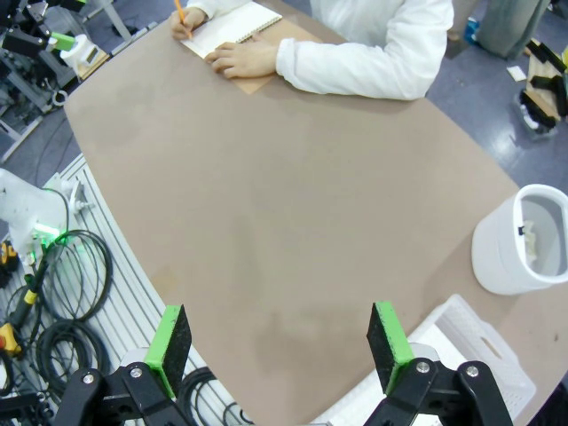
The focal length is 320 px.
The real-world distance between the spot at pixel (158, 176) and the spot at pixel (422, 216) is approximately 46.1 cm.
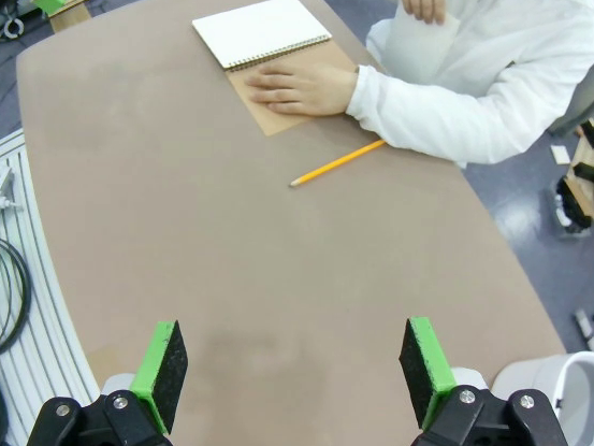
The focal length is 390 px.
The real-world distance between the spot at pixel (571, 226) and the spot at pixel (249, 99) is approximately 174.7 cm.
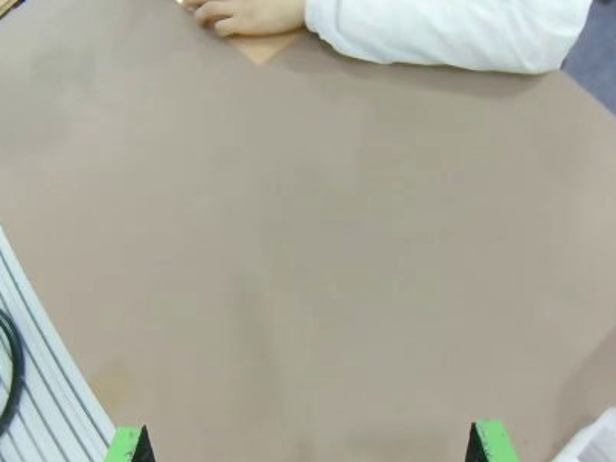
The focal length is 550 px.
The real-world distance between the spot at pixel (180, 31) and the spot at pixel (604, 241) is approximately 53.8 cm.
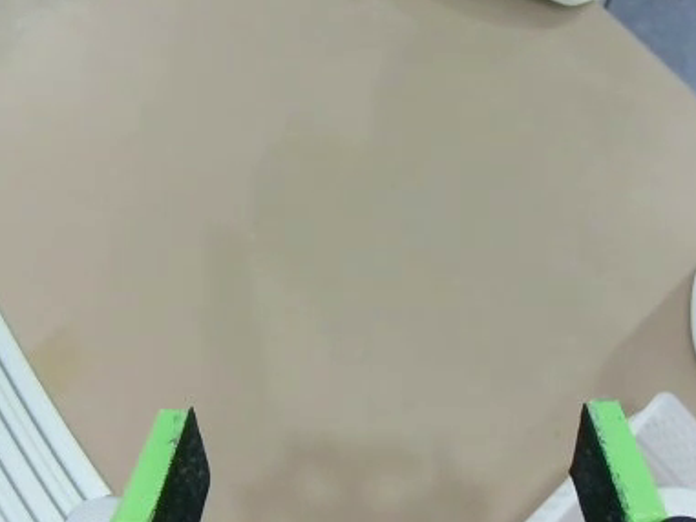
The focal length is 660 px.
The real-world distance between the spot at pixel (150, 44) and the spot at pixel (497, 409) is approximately 42.7 cm.
